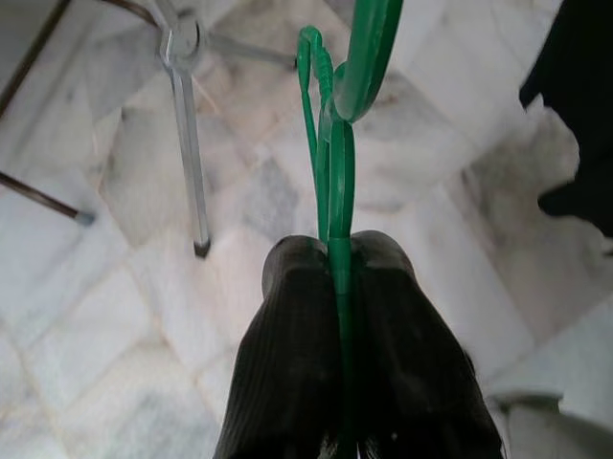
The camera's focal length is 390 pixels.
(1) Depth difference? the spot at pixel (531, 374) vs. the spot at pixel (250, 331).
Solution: The camera's distance to the spot at pixel (531, 374) is greater than its distance to the spot at pixel (250, 331) by 55.1 cm.
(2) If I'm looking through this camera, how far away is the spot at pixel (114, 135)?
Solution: The spot at pixel (114, 135) lies at roughly 86.0 cm from the camera.
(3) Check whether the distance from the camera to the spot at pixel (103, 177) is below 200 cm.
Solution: Yep
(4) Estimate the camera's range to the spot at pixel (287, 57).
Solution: In this image, the depth of the spot at pixel (287, 57) is roughly 80.6 cm.
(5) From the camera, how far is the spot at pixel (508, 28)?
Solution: The spot at pixel (508, 28) lies at roughly 83.8 cm from the camera.
